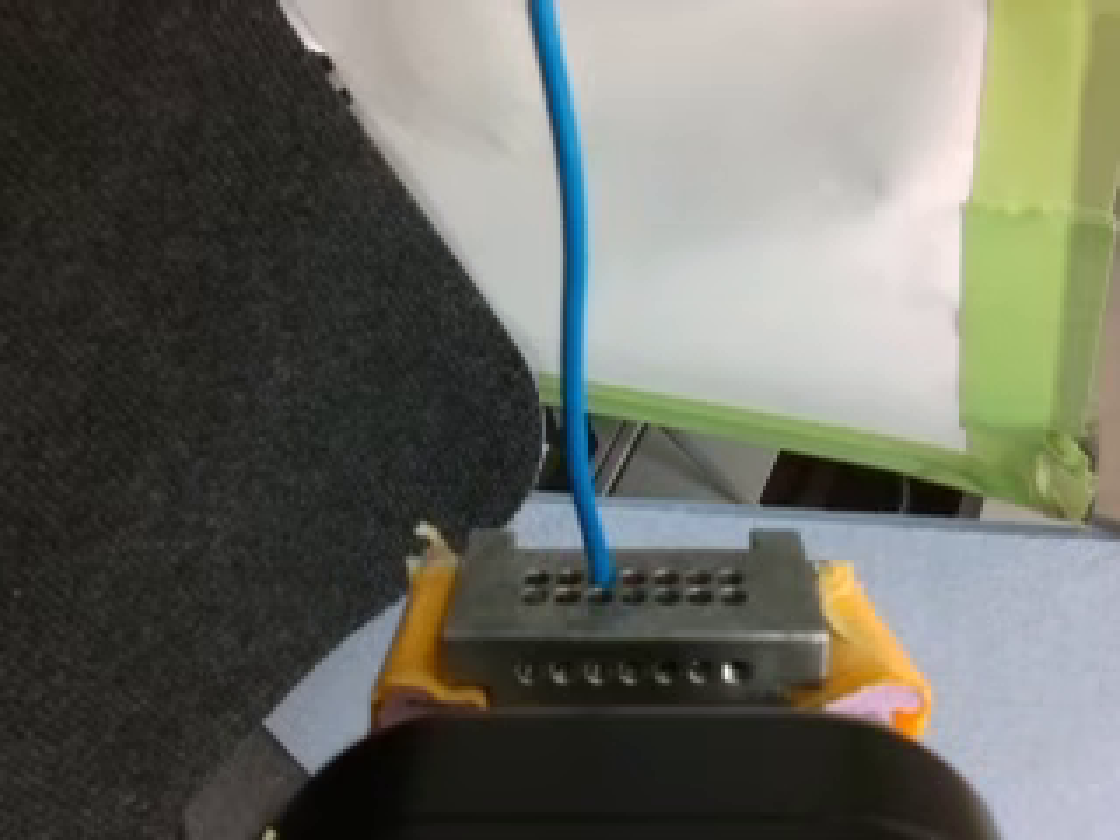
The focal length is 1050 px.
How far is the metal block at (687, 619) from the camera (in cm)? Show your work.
True size ≈ 4.0 cm
Edge pixels: (449, 619), (820, 619)
Apparent size = 820 - 449 = 371 px
Distance = focal length × true size / apparent size = 1050 × 4.0 / 371 = 11.3 cm
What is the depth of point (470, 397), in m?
0.48
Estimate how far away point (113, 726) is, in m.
0.43
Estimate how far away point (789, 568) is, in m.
0.12
